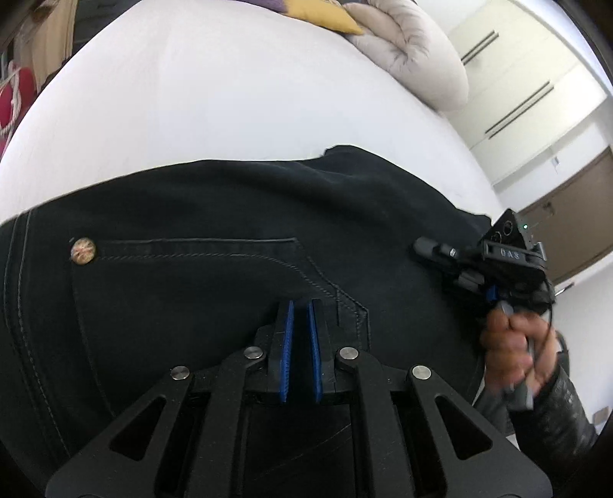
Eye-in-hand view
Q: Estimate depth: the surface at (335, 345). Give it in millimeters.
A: 91 mm
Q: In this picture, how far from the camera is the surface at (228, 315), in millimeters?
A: 110 mm
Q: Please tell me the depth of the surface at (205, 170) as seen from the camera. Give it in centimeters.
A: 12.5 cm
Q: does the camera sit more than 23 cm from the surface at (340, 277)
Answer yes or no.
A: no
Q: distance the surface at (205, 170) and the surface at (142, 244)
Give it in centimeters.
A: 5.5 cm
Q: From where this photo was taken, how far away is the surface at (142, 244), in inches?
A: 3.9 in
